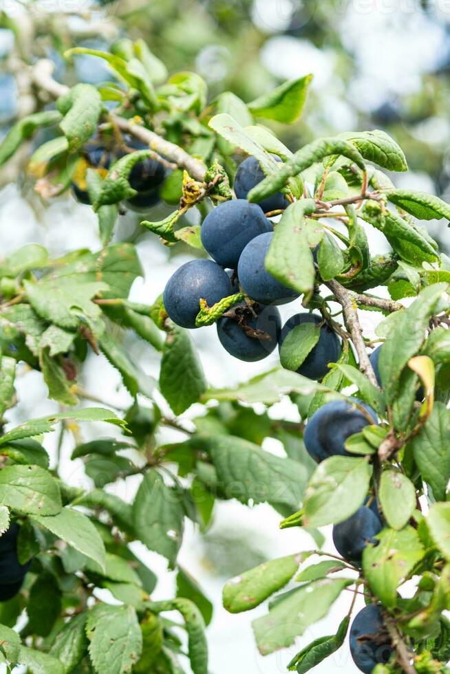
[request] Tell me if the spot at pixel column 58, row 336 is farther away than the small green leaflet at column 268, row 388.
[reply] Yes.
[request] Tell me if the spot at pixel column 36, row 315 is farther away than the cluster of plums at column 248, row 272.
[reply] Yes.
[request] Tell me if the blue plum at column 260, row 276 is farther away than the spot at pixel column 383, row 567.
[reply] Yes.
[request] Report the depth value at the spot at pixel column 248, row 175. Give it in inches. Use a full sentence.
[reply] The distance from the camera to the spot at pixel column 248, row 175 is 18.2 in.
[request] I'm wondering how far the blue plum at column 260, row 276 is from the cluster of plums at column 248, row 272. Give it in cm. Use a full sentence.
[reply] distance from the cluster of plums at column 248, row 272 to the blue plum at column 260, row 276 is roughly 0.5 cm
